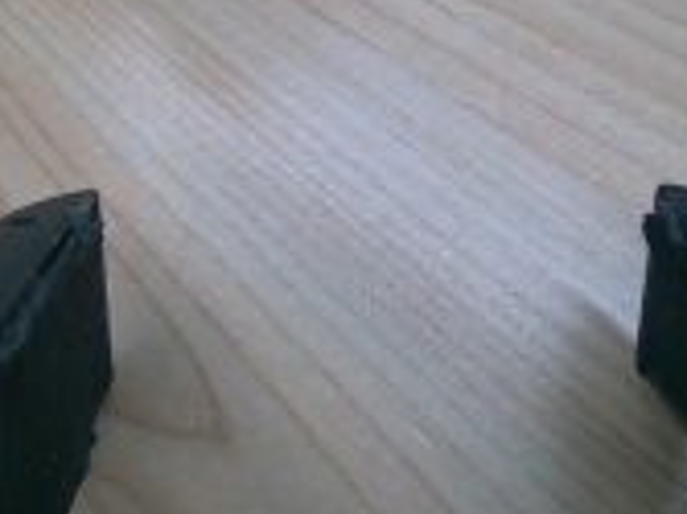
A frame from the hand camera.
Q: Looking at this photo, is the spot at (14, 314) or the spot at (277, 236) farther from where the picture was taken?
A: the spot at (277, 236)
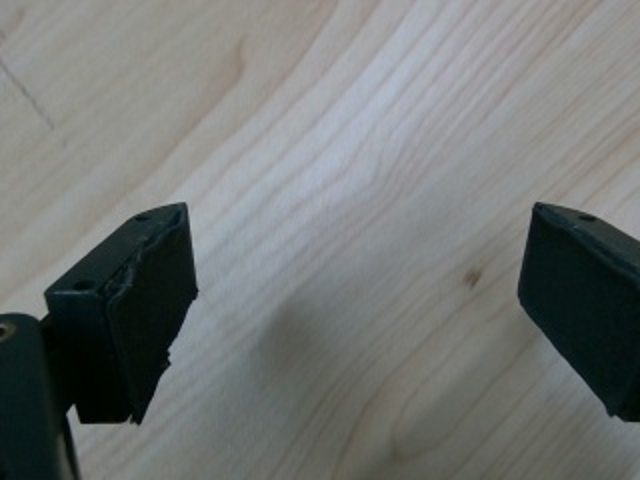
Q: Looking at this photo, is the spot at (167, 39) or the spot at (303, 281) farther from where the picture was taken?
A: the spot at (167, 39)
